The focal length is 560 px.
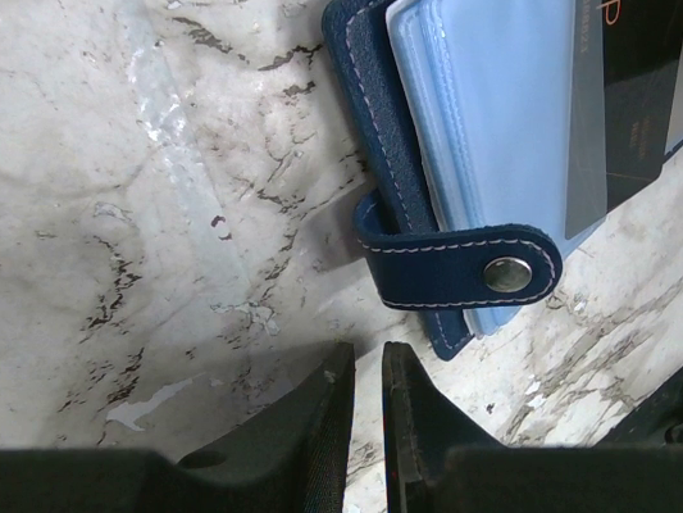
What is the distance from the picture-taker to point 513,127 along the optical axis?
5.15 inches

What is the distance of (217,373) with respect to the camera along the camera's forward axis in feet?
0.43

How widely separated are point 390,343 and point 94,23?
9.3 cm

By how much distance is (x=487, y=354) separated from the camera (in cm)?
19.0

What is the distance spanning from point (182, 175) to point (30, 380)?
48mm

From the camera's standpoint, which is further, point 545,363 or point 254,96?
point 545,363

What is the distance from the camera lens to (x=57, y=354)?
109mm

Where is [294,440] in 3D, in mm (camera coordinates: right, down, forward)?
(-7, 27, 81)

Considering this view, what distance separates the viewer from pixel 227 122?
0.359 ft

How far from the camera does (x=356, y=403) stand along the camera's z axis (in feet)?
0.53

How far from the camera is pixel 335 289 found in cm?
14.0

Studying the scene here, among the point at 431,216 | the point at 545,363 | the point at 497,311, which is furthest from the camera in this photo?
the point at 545,363

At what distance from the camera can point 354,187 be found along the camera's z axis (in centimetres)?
13.1

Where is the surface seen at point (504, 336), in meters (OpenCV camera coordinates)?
(0.058, 0.028, 0.191)

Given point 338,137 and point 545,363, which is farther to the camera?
point 545,363

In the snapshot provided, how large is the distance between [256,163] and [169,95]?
0.069ft

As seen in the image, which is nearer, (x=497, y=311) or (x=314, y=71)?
(x=314, y=71)

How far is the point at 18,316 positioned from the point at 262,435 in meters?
0.05

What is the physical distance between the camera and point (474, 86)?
119 millimetres

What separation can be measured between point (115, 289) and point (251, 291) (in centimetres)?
2.9

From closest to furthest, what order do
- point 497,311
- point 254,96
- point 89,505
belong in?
1. point 89,505
2. point 254,96
3. point 497,311

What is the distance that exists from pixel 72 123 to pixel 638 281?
0.732ft

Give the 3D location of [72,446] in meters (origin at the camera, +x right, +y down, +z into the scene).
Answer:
(-0.056, 0.040, 0.119)
